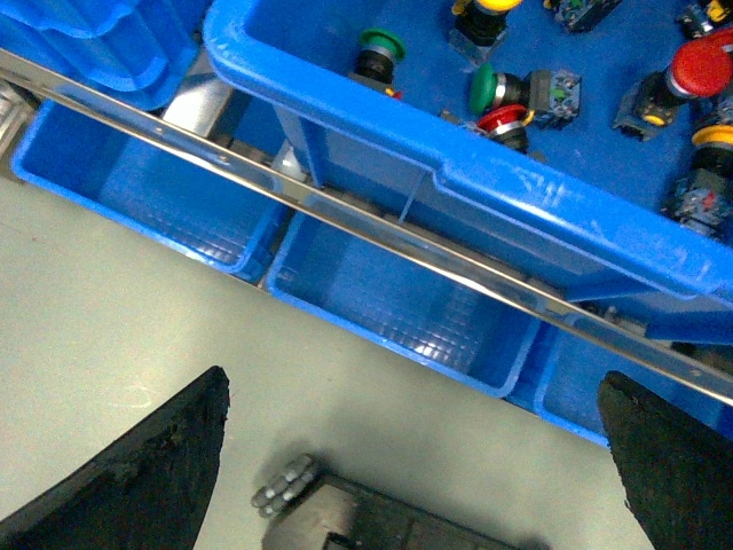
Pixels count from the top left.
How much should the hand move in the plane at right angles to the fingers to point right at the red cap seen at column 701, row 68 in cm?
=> 21.2 cm to the right, 4.2 cm up
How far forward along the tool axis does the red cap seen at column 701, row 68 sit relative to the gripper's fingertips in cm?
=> 25.0 cm
